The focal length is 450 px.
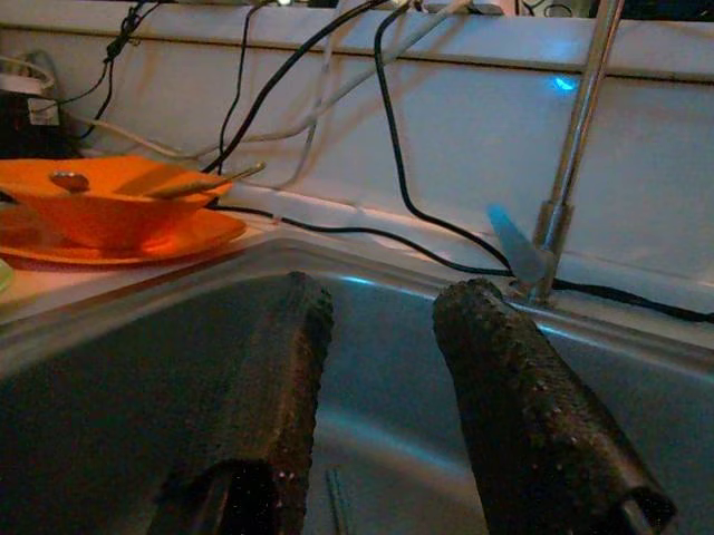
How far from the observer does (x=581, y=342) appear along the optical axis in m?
0.348

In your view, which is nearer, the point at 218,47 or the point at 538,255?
the point at 538,255

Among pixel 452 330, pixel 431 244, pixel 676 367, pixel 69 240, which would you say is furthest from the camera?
pixel 431 244

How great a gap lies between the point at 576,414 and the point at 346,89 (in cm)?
45.0

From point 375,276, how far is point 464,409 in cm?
33.4

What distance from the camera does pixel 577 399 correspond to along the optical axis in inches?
2.45

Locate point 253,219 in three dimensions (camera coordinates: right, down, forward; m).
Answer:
(-0.126, -0.051, 0.541)

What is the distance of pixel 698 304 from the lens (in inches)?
15.49

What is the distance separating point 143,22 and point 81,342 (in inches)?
18.51

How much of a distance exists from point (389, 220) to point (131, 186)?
282 millimetres

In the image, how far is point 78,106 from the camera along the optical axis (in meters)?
0.671

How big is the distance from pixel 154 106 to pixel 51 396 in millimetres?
465

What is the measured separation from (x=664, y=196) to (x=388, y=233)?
0.854 feet

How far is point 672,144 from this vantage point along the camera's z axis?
377mm

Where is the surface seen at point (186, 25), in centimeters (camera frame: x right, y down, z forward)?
(-20.6, -28.6, 53.4)

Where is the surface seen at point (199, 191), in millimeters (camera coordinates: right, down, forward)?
(-136, -60, 382)

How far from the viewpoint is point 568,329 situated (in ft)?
1.168

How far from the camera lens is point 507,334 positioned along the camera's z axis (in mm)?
75

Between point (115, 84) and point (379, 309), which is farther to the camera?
point (115, 84)

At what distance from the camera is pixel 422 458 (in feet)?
1.351

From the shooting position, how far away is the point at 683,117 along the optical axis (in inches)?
14.53

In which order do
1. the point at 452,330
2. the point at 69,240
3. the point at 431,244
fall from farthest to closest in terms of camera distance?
1. the point at 431,244
2. the point at 69,240
3. the point at 452,330

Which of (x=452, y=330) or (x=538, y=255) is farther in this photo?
(x=538, y=255)
